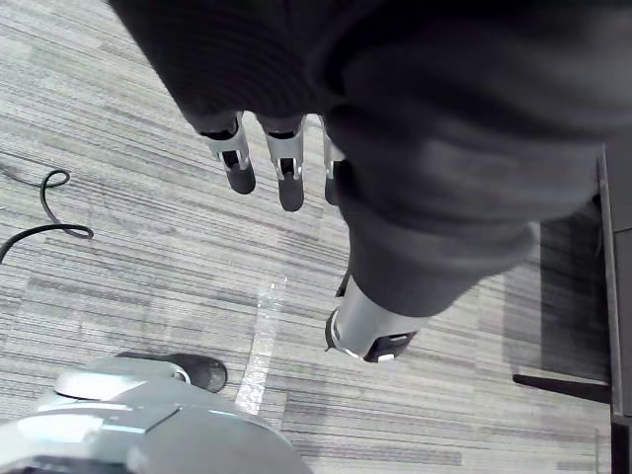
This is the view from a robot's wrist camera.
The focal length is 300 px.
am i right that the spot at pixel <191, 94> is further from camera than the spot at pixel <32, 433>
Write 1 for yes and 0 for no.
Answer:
0
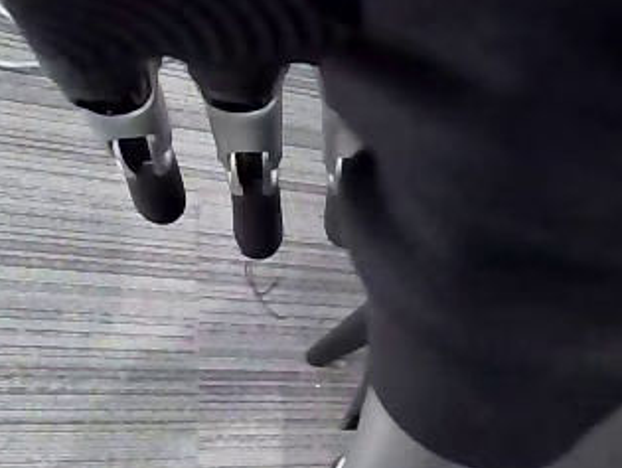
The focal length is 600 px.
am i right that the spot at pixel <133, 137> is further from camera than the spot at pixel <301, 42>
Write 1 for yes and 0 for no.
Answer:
1
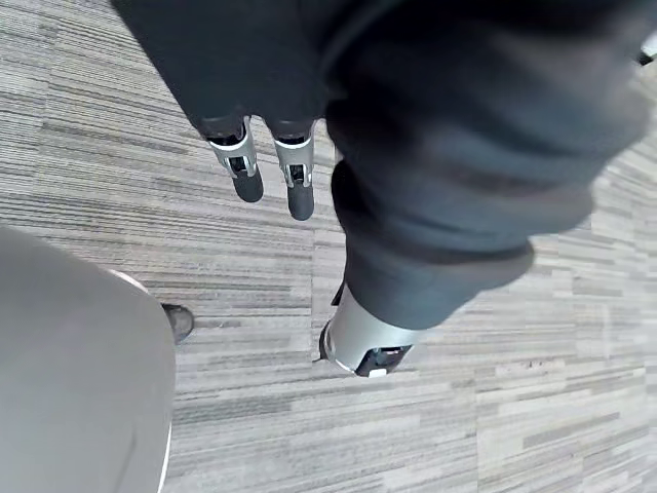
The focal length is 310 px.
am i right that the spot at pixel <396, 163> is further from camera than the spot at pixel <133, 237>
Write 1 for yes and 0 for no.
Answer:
0
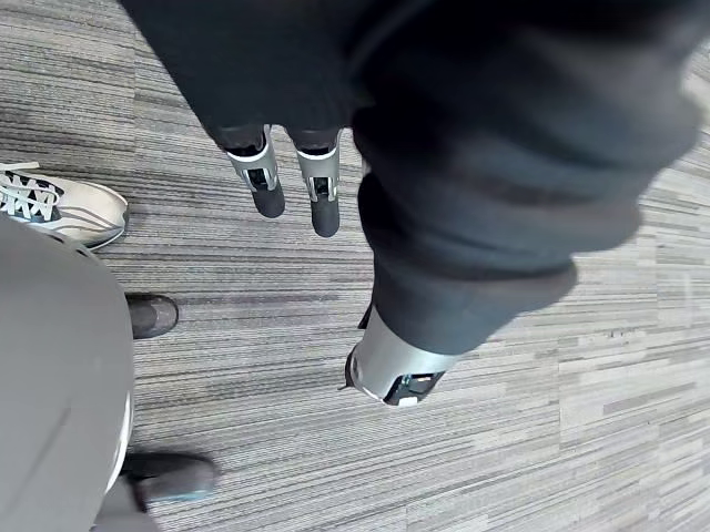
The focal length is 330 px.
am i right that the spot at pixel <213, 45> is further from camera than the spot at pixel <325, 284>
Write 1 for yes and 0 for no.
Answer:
0
